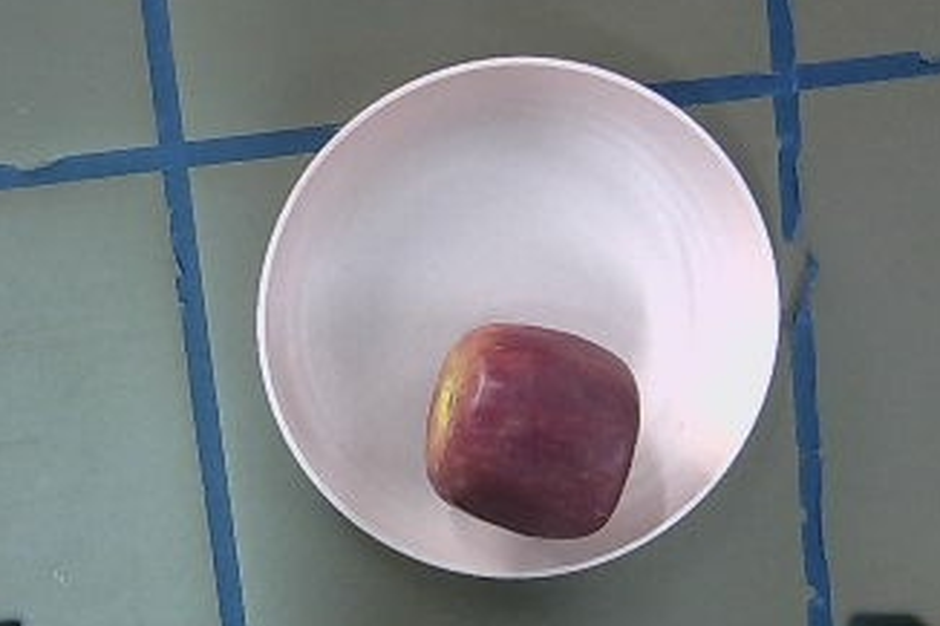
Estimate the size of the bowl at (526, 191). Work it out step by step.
Real size: about 19.3 cm
Edge pixels: (333, 503), (702, 134)
Size in pixels = sqrt((702 - 333)^2 + (503 - 134)^2) = 522 px
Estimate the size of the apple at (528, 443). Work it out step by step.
Real size: about 7.3 cm
Edge pixels: (507, 530), (557, 328)
Size in pixels = sqrt((557 - 507)^2 + (530 - 328)^2) = 208 px
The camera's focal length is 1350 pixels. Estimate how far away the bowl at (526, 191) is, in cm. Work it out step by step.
Depth = focal length * real size / size in pixels = 1350 * 19.3 / 522 = 49.9 cm
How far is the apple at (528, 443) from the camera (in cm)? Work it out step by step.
Depth = focal length * real size / size in pixels = 1350 * 7.3 / 208 = 47.4 cm
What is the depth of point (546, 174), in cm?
51.5
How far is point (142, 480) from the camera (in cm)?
53.3
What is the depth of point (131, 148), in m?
0.515
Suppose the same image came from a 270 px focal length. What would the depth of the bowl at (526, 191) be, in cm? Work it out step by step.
Depth = focal length * real size / size in pixels = 270 * 19.3 / 522 = 10.0 cm
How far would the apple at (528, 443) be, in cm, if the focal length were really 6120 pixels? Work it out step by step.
Depth = focal length * real size / size in pixels = 6120 * 7.3 / 208 = 214.8 cm
